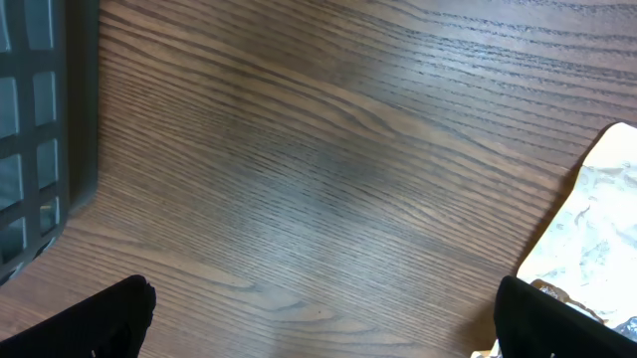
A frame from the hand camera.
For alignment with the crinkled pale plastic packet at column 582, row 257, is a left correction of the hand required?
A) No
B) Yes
A
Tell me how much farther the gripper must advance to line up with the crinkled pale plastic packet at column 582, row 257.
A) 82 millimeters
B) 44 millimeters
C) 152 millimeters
A
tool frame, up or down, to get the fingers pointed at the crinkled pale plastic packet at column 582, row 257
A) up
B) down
B
